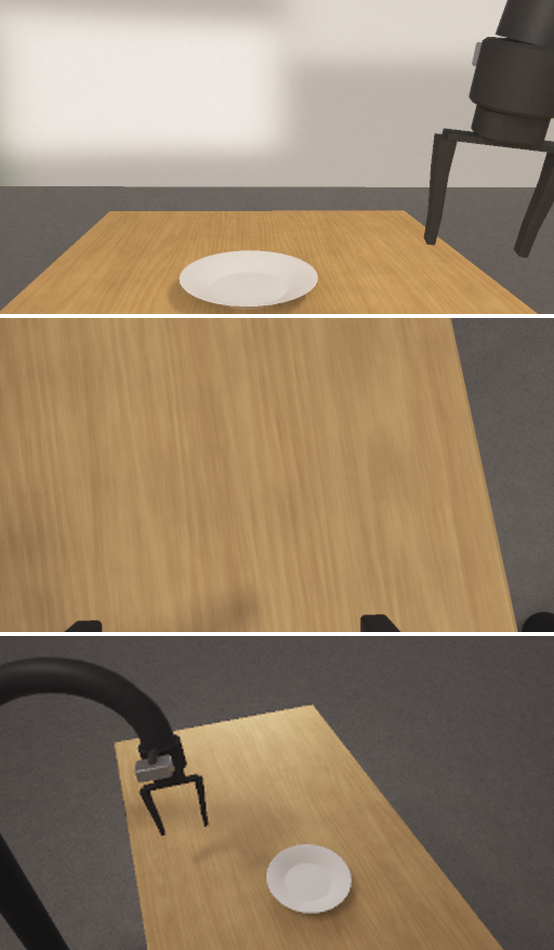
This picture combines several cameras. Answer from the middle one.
Where along the depth axis is the surface at 225,385, counting from the camera? I need it in meters. Number only. 0.275
How much distance separates the camera from the surface at 246,329? I need it in meters. Number only. 0.278
How far into the scene is the surface at 112,587, counting from the camera? I need it in meters. Number only. 0.267
